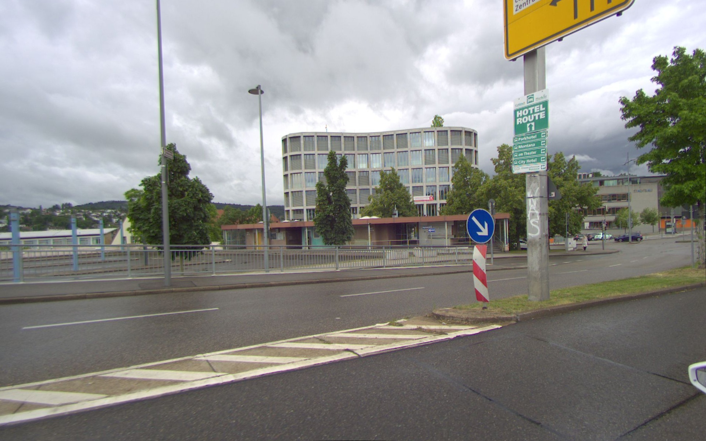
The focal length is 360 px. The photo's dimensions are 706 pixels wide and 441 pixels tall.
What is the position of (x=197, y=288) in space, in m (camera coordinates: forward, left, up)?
(9.93, 4.33, -1.72)

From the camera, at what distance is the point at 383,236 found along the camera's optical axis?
38686 millimetres

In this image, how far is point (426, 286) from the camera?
10492 mm

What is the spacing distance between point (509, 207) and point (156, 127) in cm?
3532

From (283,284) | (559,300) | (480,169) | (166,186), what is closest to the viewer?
(559,300)

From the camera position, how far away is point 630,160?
13952 millimetres

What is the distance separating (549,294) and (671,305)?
214 cm

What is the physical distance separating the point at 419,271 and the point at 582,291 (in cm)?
769

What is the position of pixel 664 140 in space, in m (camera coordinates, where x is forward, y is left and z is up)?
(13.30, -11.34, 2.93)

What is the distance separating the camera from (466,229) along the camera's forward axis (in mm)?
6612

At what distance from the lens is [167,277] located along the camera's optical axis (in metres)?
10.2

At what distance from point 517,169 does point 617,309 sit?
121 inches

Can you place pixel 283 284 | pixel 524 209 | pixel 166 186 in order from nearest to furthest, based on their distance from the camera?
pixel 524 209, pixel 283 284, pixel 166 186

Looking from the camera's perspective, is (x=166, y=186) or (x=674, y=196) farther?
(x=674, y=196)

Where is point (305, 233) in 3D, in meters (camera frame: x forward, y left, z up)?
(37.60, 5.26, -1.00)

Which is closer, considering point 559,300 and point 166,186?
point 559,300

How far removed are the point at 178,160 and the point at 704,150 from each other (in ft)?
60.3

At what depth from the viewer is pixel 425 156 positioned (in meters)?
75.2

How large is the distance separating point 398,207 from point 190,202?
114ft

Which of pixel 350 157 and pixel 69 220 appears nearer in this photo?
pixel 69 220

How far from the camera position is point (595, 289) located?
8.21m

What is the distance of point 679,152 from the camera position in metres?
13.3

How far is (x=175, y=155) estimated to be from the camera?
1265cm
